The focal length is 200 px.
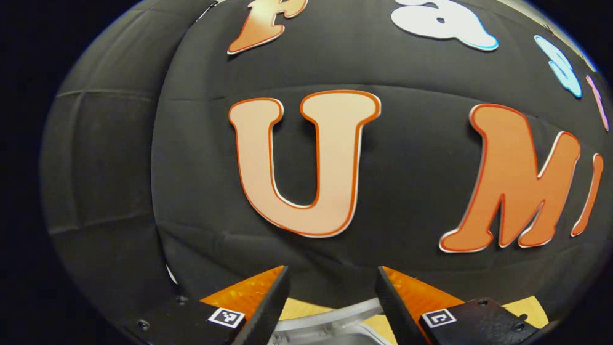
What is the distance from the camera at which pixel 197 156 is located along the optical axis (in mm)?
484

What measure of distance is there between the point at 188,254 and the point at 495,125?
0.919 meters

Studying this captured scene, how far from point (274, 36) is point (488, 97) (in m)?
0.484

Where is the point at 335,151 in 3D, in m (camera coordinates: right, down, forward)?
(0.048, -0.040, 0.324)

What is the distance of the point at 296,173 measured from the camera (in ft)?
1.267

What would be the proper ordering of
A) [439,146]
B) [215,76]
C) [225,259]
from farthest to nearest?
1. [225,259]
2. [215,76]
3. [439,146]

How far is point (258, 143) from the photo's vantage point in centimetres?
41.3

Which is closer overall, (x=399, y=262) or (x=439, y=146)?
(x=439, y=146)

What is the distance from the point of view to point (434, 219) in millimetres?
281

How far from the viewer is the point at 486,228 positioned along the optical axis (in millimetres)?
233

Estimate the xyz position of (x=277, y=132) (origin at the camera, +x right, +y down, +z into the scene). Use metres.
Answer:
(-0.061, -0.091, 0.387)

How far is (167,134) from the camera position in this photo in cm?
47.8

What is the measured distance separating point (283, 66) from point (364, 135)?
0.250 metres

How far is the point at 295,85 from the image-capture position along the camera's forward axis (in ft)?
1.166

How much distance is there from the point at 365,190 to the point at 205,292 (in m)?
0.788

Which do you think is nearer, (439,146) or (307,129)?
(439,146)

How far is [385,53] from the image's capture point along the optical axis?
27.4 centimetres

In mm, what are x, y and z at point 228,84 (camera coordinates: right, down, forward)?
(-211, -259, 434)

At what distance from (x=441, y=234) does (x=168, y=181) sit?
0.721 metres

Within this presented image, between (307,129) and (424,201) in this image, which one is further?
(307,129)

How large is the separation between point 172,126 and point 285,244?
511 mm

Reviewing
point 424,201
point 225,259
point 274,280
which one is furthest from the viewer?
point 225,259

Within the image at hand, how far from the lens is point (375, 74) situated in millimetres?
287
